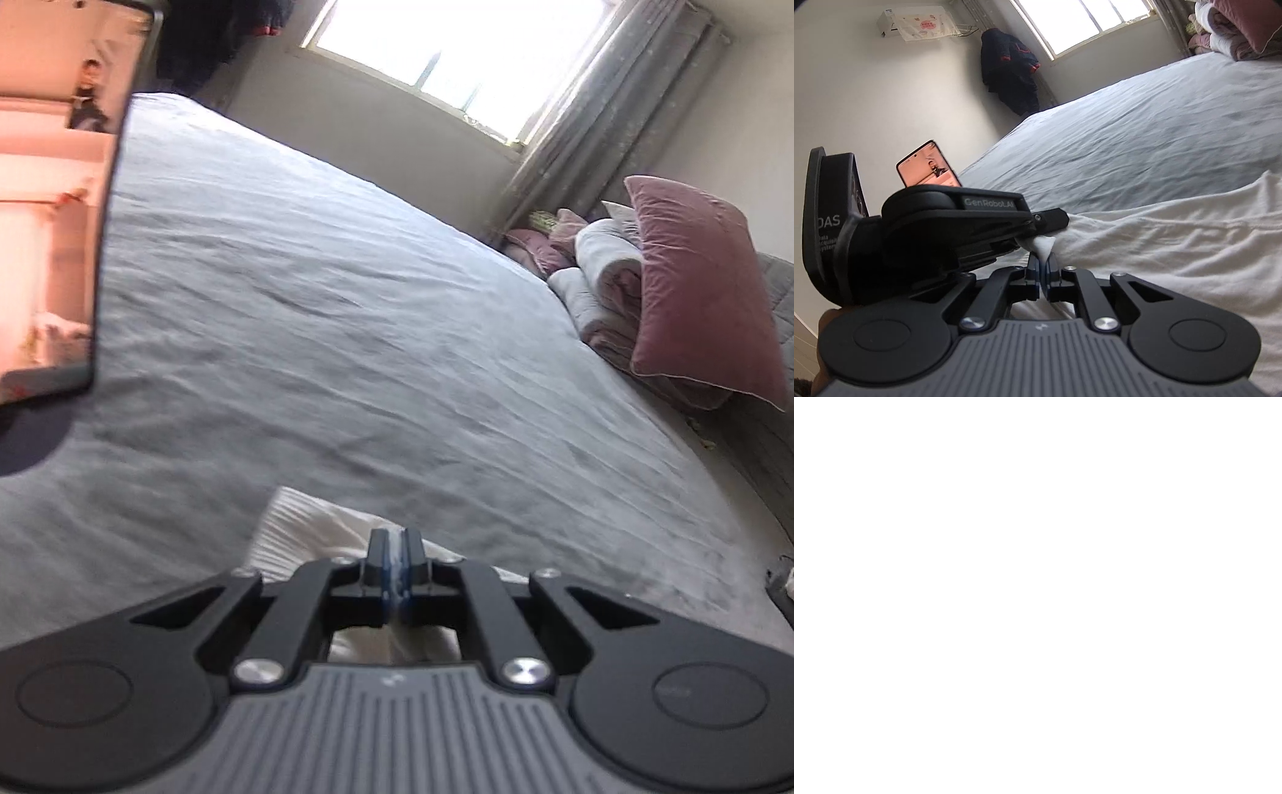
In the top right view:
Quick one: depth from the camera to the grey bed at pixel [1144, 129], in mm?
401

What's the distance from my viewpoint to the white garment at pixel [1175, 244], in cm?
15.4

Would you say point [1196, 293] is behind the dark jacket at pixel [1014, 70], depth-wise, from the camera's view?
no

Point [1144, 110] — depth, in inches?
19.6

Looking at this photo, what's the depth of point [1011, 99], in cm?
225.3

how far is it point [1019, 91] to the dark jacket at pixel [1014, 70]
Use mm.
247

